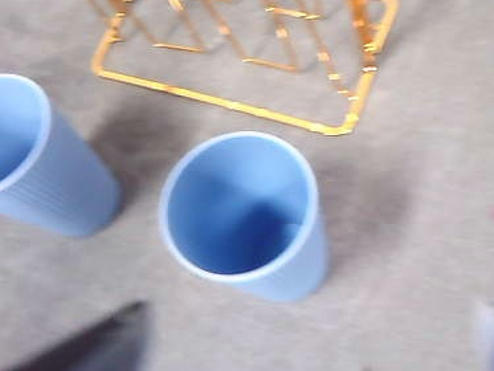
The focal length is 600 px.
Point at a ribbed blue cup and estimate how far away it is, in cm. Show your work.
Location: (0, 150)
Endpoints: (5, 215), (45, 95)
Span in pixels = √((45 − 5)² + (215 − 95)²) = 126 px
Real span ≈ 7.8 cm
Depth = focal length × real span / span in pixels = 600 × 7.8 / 126 = 37.1 cm
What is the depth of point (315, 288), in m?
0.392
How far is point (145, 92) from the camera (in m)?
0.482
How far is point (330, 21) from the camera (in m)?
0.476
